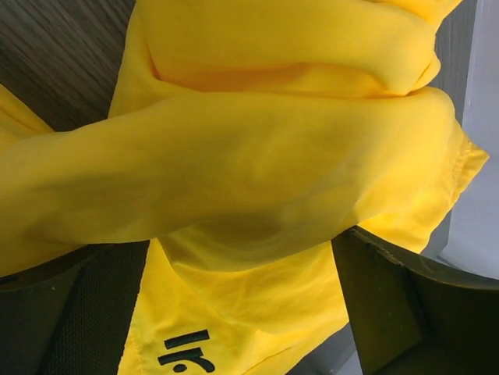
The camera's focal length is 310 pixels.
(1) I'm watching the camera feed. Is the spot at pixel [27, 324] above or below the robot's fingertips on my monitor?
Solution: In the image, the spot at pixel [27, 324] is below the robot's fingertips.
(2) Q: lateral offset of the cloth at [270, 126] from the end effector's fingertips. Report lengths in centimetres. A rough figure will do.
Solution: Lining my fingers up with the cloth takes a sideways move of 1 cm to the right.
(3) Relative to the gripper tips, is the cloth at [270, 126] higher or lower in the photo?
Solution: In the photo, the cloth at [270, 126] appears higher than the gripper tips.
